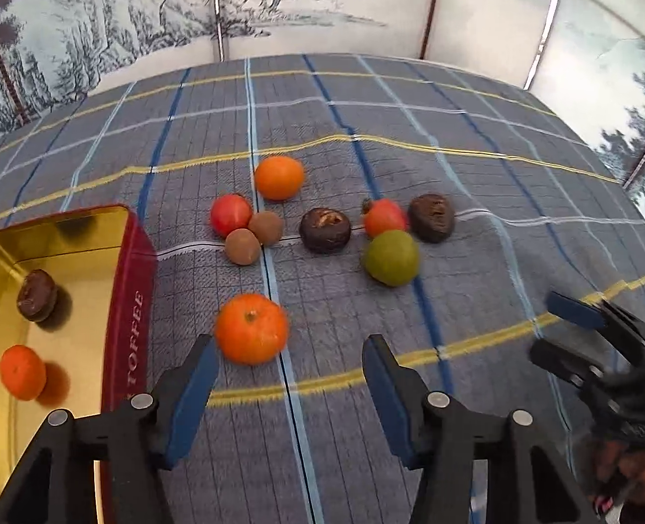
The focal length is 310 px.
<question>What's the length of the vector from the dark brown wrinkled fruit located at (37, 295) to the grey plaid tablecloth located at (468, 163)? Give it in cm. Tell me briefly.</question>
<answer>Somewhere around 43.8 centimeters.</answer>
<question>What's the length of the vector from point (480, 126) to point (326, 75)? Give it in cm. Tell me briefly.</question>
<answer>Somewhere around 24.8 centimeters.</answer>
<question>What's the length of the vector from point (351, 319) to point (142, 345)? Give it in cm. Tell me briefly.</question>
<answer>Somewhere around 13.6 centimeters.</answer>
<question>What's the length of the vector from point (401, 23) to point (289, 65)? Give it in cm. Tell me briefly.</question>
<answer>Somewhere around 36.7 centimeters.</answer>
